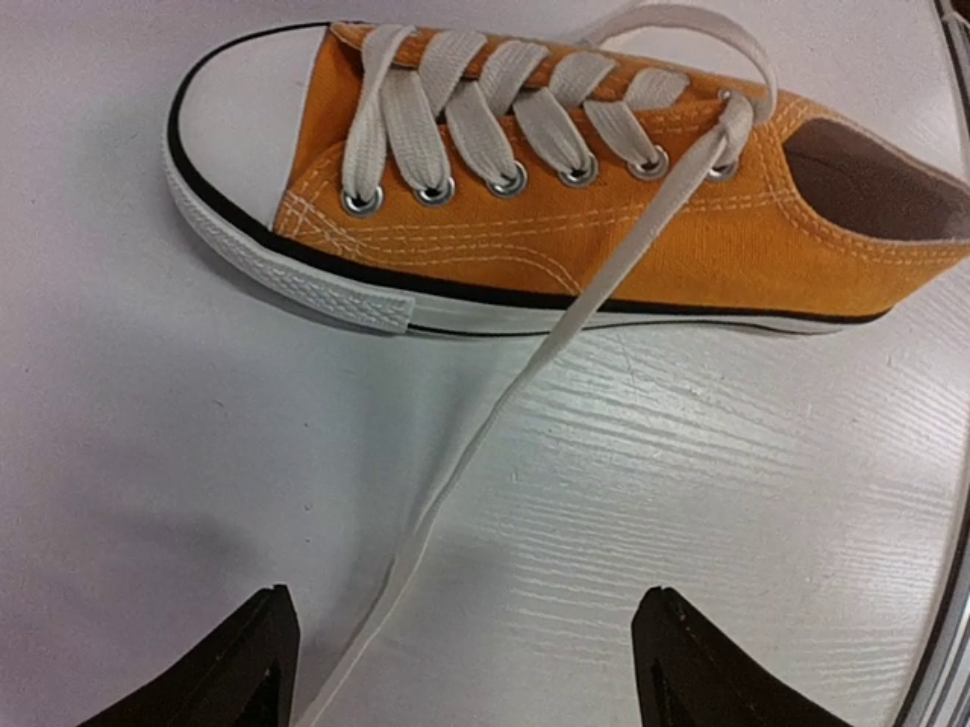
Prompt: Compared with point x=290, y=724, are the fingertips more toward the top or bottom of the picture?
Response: The fingertips are nearer the top of the picture than point x=290, y=724.

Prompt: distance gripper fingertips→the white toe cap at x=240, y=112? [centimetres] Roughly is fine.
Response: Something like 13 cm.

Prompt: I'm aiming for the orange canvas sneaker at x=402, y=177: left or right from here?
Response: My answer: left.

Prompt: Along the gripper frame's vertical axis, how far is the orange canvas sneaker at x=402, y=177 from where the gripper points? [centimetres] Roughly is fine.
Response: It's 7 cm up.

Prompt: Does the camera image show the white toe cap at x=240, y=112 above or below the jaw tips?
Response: The white toe cap at x=240, y=112 appears above the jaw tips in the camera image.

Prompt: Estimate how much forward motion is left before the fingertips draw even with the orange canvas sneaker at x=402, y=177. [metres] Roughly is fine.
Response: About 0.06 m, forward only.

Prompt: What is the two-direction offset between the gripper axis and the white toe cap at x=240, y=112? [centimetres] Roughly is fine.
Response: Move the gripper 6 cm left and 9 cm up.

